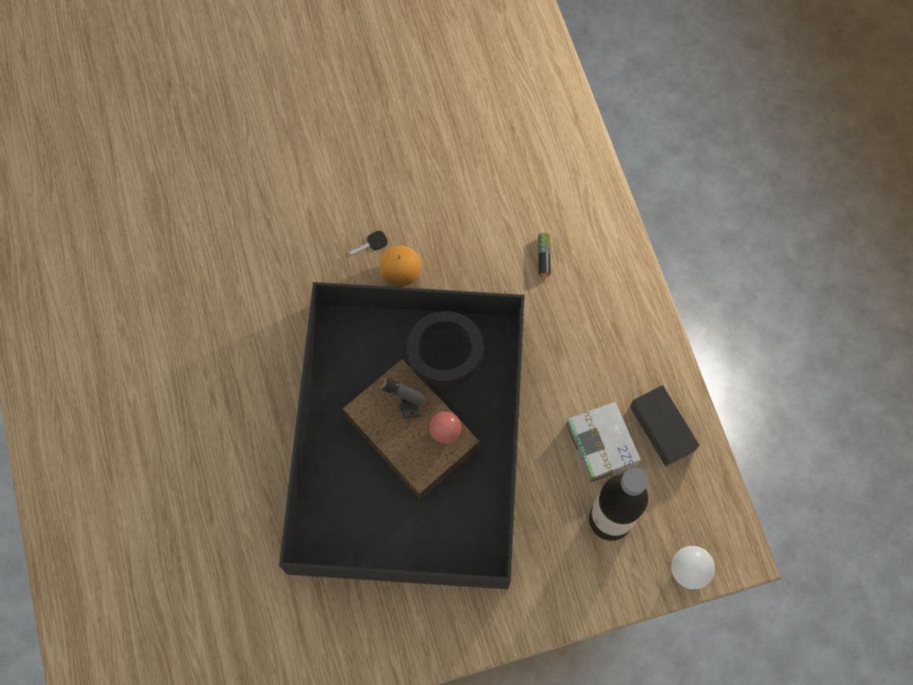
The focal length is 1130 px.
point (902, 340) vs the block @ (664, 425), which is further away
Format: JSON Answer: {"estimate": "point (902, 340)"}
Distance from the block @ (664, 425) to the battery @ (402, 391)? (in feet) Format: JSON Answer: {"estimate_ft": 1.2}
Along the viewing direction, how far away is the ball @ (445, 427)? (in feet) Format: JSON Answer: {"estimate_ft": 5.0}
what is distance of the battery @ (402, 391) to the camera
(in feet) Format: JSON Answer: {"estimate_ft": 5.0}
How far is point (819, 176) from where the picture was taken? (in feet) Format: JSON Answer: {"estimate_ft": 8.8}
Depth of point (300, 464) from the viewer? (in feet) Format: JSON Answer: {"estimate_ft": 5.1}
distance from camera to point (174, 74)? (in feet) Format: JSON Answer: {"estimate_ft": 5.9}
